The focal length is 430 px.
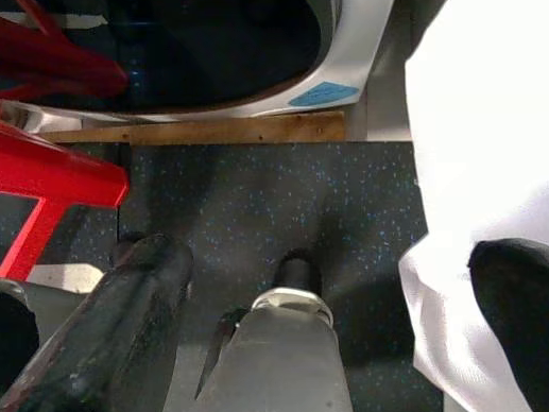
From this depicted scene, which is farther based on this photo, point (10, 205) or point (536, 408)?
point (10, 205)

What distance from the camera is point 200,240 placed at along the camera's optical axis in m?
0.65

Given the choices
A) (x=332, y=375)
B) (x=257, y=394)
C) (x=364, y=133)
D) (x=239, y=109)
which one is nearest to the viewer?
(x=257, y=394)

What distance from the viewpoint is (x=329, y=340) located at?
22.9cm

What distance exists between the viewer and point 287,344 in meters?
0.21

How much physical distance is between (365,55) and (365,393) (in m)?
0.46

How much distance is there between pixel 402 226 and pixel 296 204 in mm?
155

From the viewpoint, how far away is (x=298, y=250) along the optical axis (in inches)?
24.74

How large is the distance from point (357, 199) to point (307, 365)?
1.492 ft

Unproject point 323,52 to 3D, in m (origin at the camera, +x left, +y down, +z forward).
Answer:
(-0.046, -0.146, 0.408)

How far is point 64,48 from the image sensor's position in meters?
0.54

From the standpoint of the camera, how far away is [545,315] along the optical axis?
78 mm

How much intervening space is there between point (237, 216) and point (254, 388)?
0.48m

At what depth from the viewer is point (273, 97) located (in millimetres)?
546

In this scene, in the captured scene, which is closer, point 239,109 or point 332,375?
point 332,375

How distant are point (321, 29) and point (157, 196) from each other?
394mm

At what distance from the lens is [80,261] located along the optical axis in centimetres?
66.8

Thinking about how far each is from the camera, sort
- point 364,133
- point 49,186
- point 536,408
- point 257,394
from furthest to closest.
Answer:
point 364,133, point 49,186, point 257,394, point 536,408

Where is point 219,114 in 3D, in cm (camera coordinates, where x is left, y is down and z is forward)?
(8.5, -14.0, 65.2)

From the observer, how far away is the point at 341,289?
621 millimetres

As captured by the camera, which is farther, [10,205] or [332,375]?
[10,205]

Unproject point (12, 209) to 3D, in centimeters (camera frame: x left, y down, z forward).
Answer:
(42.6, 0.6, 68.2)
